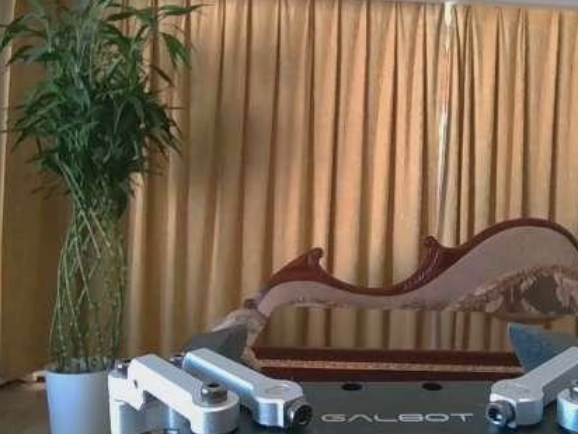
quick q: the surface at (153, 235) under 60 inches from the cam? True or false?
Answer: False.
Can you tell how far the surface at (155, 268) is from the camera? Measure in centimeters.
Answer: 330.7 centimeters.
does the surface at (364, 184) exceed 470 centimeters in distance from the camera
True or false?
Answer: False.
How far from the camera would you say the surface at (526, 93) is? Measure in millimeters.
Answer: 3216 millimeters.
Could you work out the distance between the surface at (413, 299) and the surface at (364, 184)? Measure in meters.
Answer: 0.899 meters.
